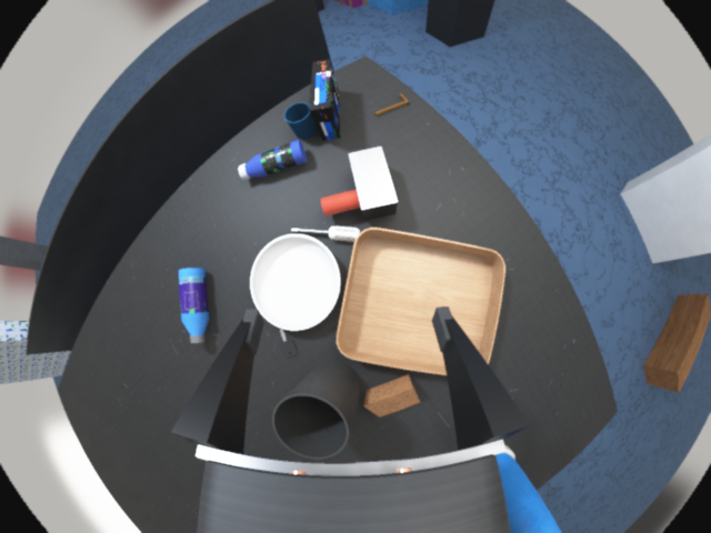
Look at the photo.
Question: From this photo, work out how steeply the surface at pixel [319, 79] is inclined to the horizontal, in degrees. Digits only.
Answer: 0

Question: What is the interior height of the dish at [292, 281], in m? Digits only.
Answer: 0.026

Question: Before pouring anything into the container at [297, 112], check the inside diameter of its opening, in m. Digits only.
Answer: 0.045

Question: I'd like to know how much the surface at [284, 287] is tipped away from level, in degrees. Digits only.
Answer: 0

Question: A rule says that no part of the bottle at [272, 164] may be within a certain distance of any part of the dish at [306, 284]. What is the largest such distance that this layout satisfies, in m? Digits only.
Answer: 0.126

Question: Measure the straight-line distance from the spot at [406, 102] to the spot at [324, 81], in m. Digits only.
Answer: 0.163

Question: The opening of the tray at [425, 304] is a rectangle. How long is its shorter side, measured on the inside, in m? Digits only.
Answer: 0.182

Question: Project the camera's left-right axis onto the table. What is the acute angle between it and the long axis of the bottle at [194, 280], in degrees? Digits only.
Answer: 83

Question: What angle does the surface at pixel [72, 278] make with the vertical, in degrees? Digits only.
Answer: 0

